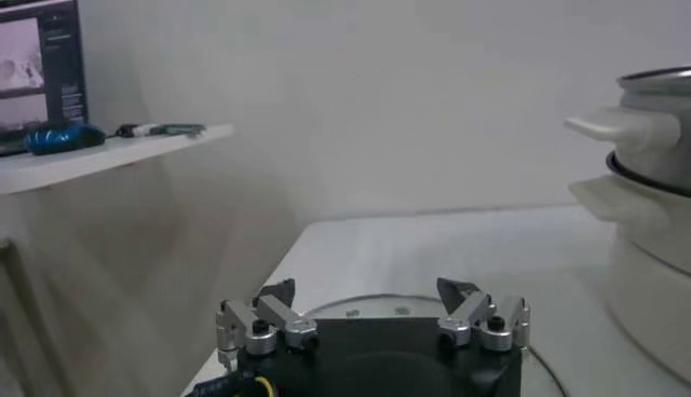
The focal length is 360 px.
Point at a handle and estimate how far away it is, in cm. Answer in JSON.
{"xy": [641, 129], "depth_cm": 23.3}
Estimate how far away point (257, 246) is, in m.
0.774
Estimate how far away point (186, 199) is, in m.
0.772
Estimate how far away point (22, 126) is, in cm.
65.1
